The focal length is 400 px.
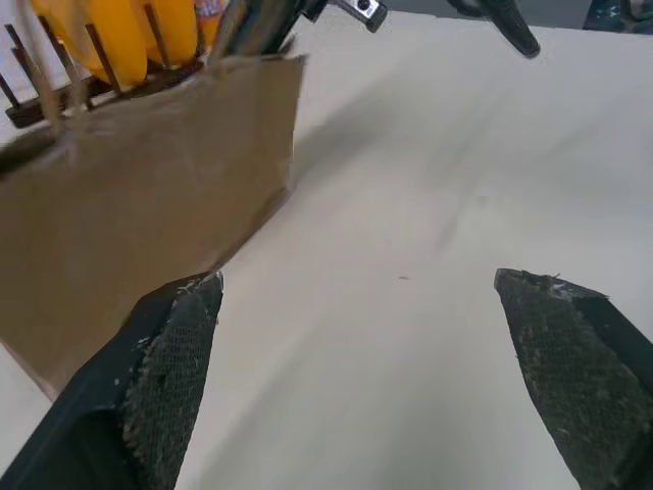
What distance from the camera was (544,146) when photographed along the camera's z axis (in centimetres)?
33.5

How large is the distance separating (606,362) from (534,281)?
0.085ft

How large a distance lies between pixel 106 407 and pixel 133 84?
0.496 metres

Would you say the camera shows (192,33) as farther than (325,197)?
Yes

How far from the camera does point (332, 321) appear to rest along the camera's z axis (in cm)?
22.6

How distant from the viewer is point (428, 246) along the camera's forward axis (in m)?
0.260

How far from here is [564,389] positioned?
75mm

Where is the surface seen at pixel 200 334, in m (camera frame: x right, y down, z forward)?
(-0.027, 0.018, 0.085)

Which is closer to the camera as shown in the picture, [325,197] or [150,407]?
[150,407]

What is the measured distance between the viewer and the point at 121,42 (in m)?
0.410

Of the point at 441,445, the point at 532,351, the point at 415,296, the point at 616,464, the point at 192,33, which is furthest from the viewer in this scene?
the point at 192,33

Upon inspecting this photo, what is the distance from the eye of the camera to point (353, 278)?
24.8cm

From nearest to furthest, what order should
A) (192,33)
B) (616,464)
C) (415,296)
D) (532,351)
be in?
(616,464), (532,351), (415,296), (192,33)

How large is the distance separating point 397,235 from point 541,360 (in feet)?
0.625

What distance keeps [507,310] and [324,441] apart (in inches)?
4.46

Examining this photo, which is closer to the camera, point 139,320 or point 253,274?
point 139,320

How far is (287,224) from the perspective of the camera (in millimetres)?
292

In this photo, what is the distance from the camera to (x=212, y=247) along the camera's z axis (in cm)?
26.1

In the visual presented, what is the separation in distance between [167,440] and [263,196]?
0.235 metres

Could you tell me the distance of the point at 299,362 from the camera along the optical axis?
20.9 centimetres

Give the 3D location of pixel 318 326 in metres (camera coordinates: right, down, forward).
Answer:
(-0.004, 0.043, 0.224)

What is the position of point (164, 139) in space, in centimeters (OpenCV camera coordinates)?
(-7.6, -5.2, 19.0)

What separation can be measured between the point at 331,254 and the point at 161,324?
19.9cm
